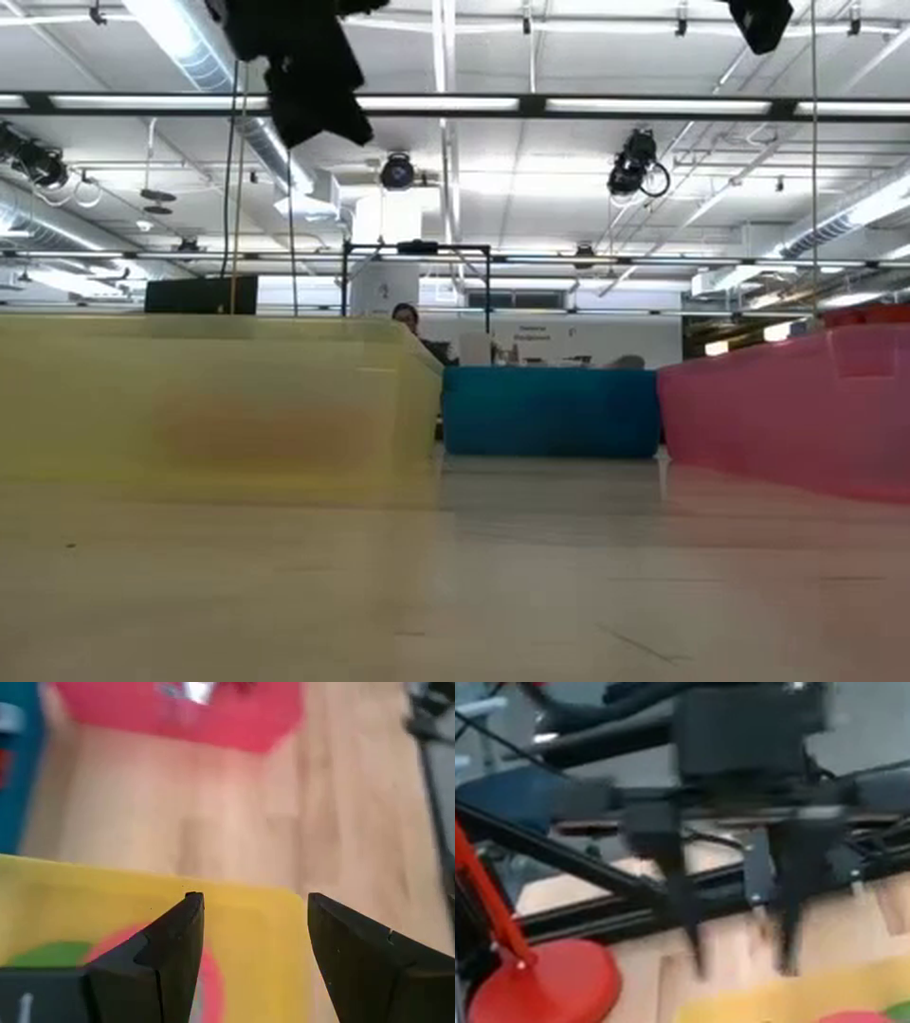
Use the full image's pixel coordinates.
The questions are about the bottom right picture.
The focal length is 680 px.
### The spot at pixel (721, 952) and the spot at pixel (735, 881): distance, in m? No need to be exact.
The straight-line distance between the spot at pixel (721, 952) and the spot at pixel (735, 881) is 0.12 m.

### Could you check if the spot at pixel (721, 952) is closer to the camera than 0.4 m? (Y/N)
N

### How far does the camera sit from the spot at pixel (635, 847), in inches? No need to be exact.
From the lens, the spot at pixel (635, 847) is about 13 in away.

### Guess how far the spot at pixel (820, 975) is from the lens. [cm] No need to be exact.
The spot at pixel (820, 975) appears at a camera distance of 53 cm.

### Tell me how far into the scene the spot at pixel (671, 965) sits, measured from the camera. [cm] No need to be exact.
In this image, the depth of the spot at pixel (671, 965) is roughly 70 cm.

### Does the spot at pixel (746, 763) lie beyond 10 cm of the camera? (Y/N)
Y

